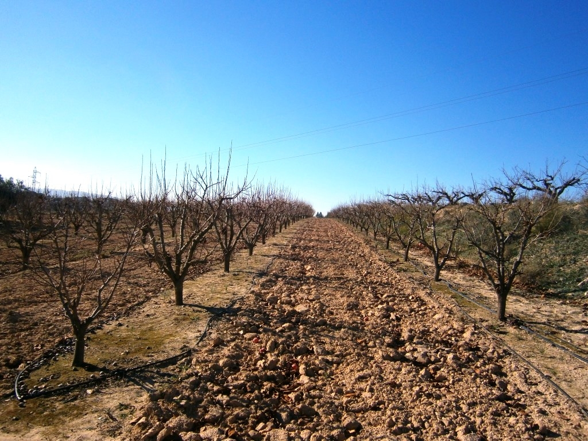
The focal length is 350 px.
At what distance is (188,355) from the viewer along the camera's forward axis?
496cm

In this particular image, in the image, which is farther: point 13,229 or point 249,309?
point 13,229

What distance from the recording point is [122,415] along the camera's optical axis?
353 centimetres

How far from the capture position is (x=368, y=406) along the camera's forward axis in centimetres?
387

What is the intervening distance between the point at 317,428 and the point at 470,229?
11726 mm

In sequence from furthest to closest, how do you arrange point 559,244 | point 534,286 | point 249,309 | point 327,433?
point 559,244 → point 534,286 → point 249,309 → point 327,433

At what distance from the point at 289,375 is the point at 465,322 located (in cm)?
401

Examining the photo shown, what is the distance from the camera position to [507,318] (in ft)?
23.2

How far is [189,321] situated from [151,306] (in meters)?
1.40

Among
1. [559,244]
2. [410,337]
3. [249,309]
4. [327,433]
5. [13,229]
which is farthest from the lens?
[13,229]

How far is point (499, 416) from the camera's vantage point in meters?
3.73

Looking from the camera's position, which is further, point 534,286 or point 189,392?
point 534,286

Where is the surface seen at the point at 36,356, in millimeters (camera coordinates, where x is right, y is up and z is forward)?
(-3461, -1833, 4734)

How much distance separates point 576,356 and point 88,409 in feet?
21.3

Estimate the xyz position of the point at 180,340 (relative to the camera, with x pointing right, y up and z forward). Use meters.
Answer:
(-1.78, -1.87, 5.52)

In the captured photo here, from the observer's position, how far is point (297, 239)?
2291 cm

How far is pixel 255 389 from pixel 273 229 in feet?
69.5

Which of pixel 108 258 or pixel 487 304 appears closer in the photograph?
pixel 487 304

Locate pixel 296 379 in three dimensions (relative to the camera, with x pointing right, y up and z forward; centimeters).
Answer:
(3, -204, 454)

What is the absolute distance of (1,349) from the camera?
493 cm

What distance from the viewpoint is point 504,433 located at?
3.41 m

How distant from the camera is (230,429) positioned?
3.40 meters

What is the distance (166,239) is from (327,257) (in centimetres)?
1064
